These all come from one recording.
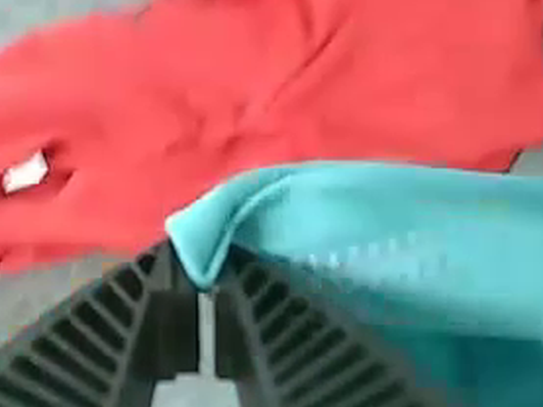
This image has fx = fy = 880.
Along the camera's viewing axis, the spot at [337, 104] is 13.9 inches out.
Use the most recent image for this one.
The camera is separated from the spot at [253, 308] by 4.6 inches.
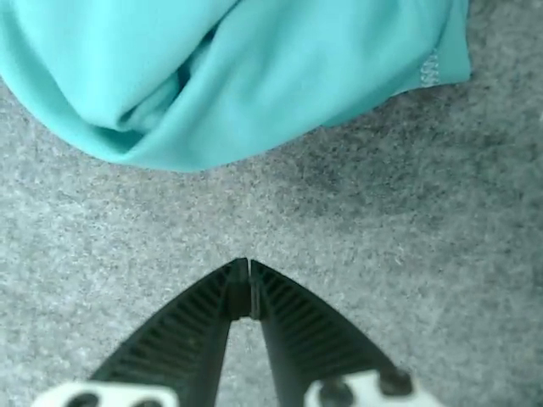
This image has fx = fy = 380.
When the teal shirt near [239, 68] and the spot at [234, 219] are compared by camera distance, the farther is the spot at [234, 219].
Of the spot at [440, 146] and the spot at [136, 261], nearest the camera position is the spot at [440, 146].
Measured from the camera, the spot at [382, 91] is 5.1 inches away.
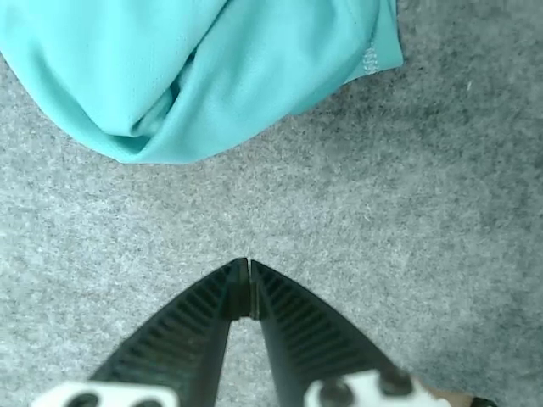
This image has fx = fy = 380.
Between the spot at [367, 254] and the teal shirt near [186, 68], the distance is 5.2 inches.
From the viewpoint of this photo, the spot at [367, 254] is 8.2 inches away.
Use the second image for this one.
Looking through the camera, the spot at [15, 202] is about 7.0 inches away.
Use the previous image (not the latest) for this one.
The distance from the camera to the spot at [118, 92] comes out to 4.1 inches.
